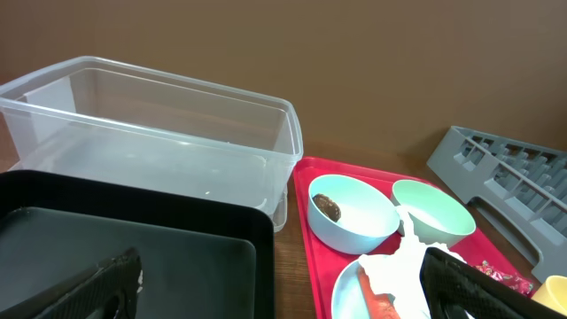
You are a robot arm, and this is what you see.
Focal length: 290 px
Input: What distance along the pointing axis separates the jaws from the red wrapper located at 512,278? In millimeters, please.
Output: About 197 mm
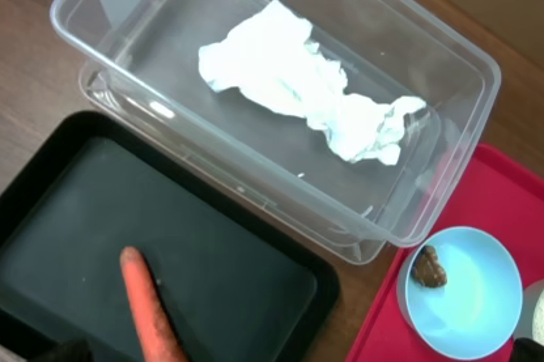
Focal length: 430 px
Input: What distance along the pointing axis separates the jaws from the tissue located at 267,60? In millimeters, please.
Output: About 342 mm
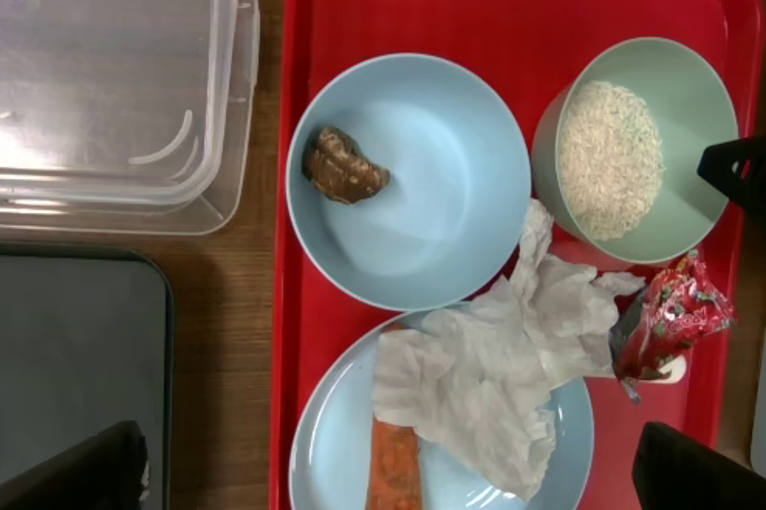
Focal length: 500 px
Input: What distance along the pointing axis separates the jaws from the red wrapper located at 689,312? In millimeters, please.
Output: About 217 mm
